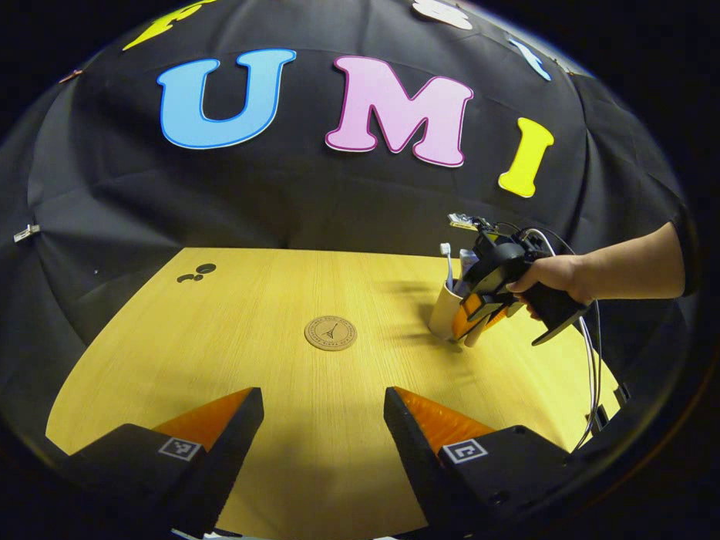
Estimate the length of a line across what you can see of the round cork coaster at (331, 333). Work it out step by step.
Real size ~ 8.9 cm
Edge pixels: (304, 333), (355, 333)
Size in the image = 355 - 304 = 51 px
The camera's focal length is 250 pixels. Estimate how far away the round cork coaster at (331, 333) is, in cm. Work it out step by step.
Depth = focal length * real size / size in the image = 250 * 8.9 / 51 = 43.6 cm
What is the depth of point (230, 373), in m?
0.32
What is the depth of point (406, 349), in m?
0.40
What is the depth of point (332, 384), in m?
0.33
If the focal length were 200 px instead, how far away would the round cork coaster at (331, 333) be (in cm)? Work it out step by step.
Depth = focal length * real size / size in the image = 200 * 8.9 / 51 = 34.9 cm
